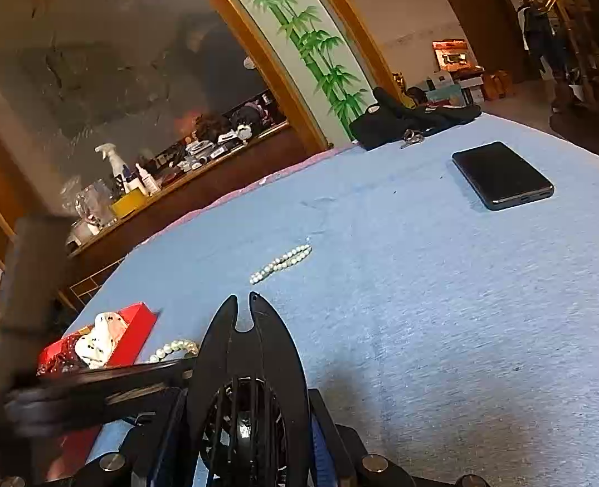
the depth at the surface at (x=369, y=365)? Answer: 205 millimetres
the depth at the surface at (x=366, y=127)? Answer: 635 millimetres
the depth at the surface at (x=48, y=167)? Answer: 1126 millimetres
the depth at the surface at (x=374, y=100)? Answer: 957 millimetres
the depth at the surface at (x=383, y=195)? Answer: 422 millimetres
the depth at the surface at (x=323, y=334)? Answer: 251 millimetres
